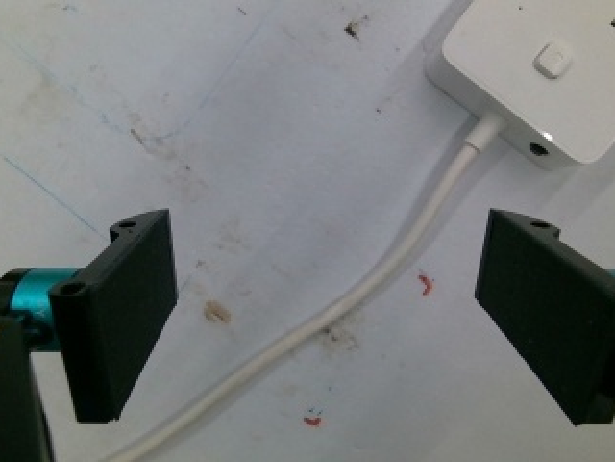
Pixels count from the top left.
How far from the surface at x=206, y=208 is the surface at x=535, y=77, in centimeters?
16.7cm.
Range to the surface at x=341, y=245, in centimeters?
22.2cm.
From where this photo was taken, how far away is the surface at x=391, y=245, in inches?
8.7in.
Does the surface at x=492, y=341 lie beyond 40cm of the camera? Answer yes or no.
No.
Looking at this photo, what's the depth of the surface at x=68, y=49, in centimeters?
22.1cm.
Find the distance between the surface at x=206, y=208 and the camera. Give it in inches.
8.8in.
